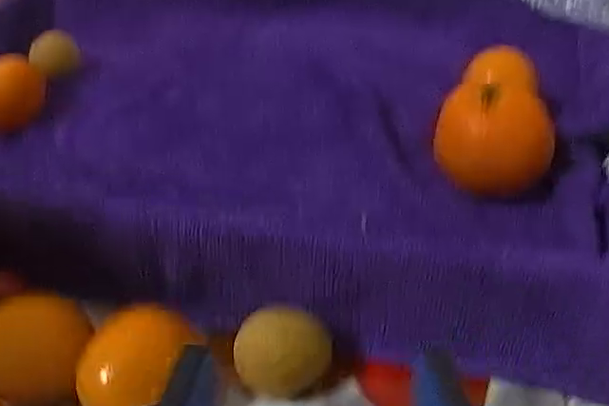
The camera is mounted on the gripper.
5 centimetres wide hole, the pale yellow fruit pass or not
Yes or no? yes
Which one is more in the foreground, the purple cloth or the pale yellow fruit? pale yellow fruit
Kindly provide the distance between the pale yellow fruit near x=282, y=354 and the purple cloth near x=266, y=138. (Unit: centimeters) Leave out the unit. 10.9
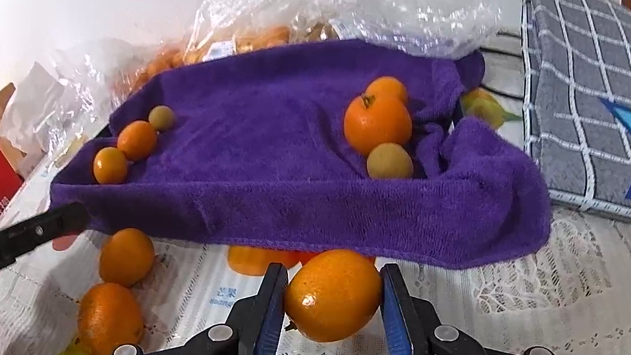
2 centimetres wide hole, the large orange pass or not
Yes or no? no
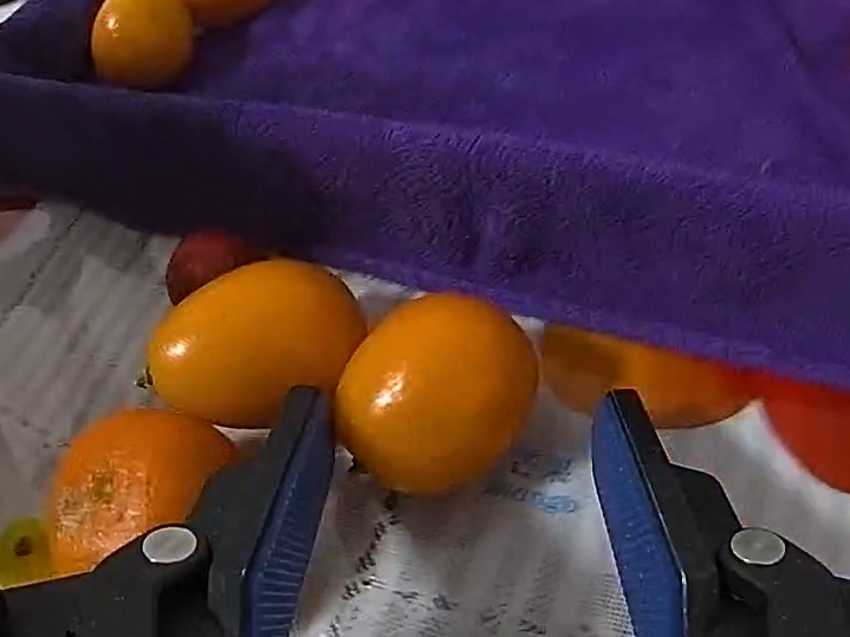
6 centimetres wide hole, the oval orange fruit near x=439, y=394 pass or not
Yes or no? yes
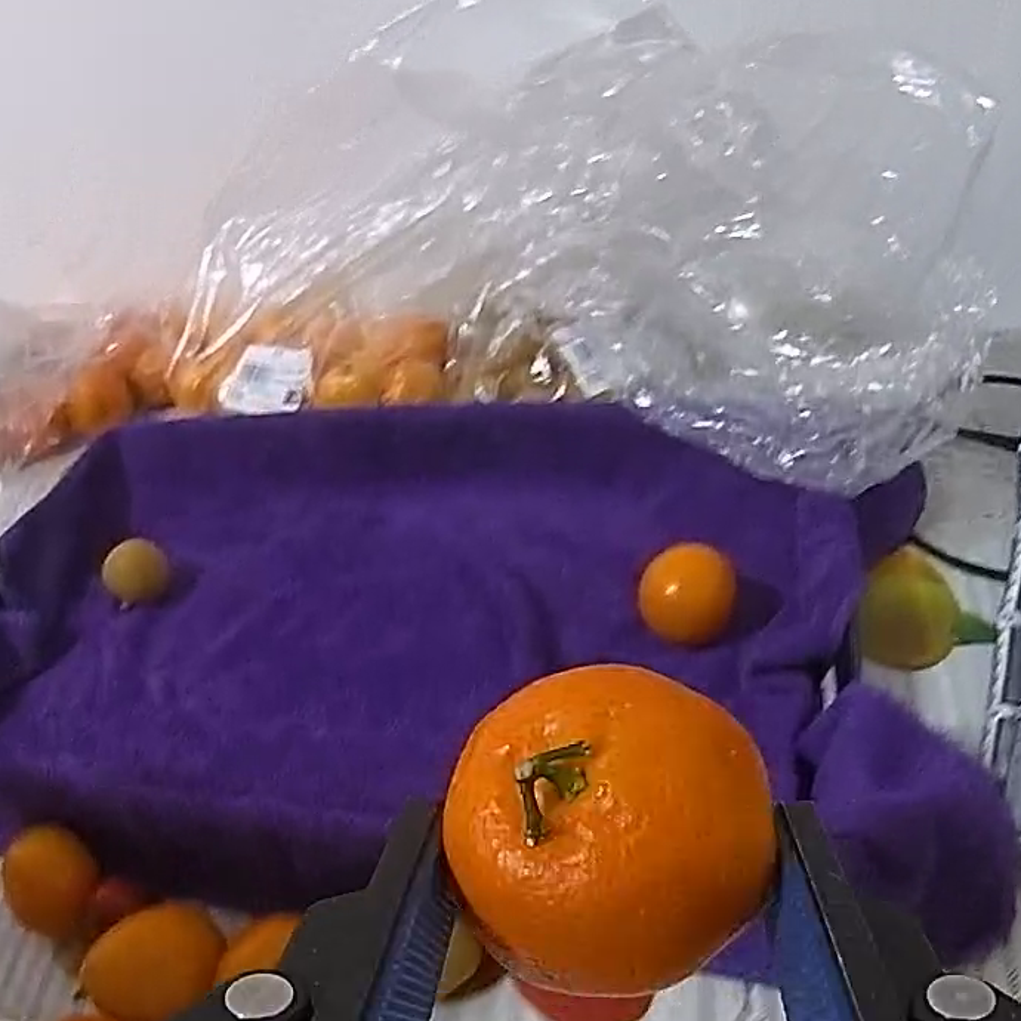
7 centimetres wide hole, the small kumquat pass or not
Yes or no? yes
